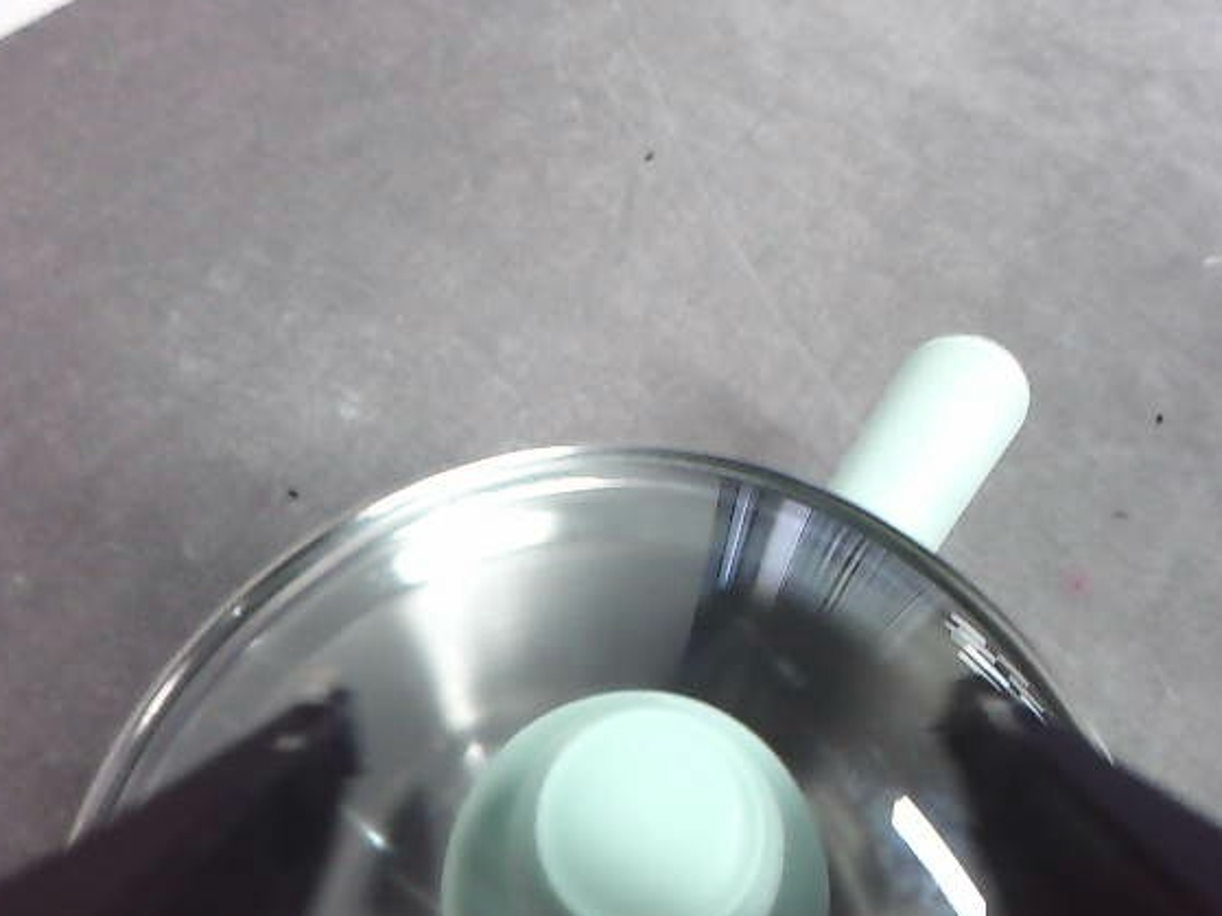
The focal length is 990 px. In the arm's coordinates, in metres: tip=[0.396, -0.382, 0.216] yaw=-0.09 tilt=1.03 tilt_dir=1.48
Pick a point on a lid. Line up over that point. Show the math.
Lid: pixel (514, 586)
Where the gripper would land: (662, 711)
Error right in the picture ~ -0.024 m
Error up in the picture ~ 0.036 m
Picture right, in the arm's axes = (cos(yaw), sin(yaw)) = (cos(-0.09), sin(-0.09)) = (0.996, -0.090)
Picture up, in the arm's axes = (-sin(yaw), cos(yaw)) = (0.090, 0.996)
Move = error right * picture right + error up * picture up = -0.024 * (0.996, -0.090) + 0.036 * (0.090, 0.996) = (-0.021, 0.038) m
New position = tip + move = (0.396, -0.382) + (-0.021, 0.038) = (0.375, -0.344) m
Length of the move = sqrt((-0.021)**2 + 0.038**2) = 0.043 m
Lined up before moving (within 0.02 m)? 0.043 >= 0.02, so no
